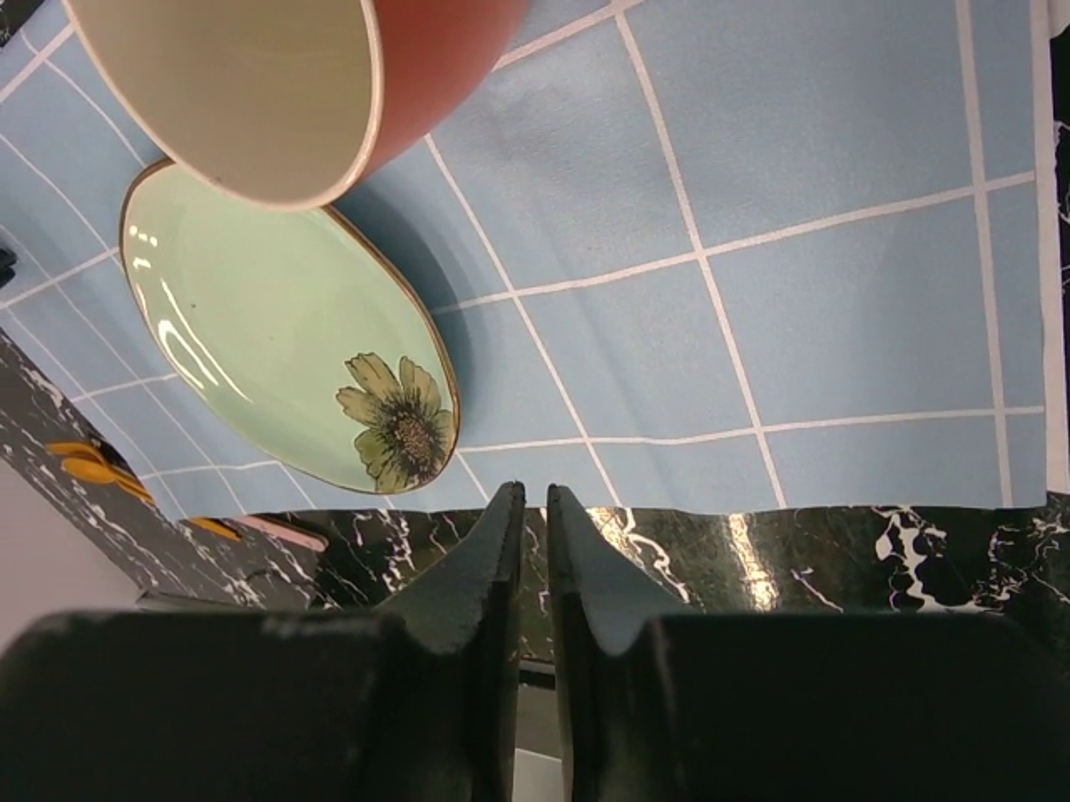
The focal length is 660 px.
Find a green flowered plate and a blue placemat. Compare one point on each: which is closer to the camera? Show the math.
Green flowered plate: pixel (276, 309), depth ≈ 33.4 cm
Blue placemat: pixel (714, 243), depth ≈ 22.7 cm
Comparison: 22.7 < 33.4
Closer: blue placemat
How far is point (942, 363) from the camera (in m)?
0.221
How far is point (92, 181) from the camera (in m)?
0.338
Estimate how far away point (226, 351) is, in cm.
37.1
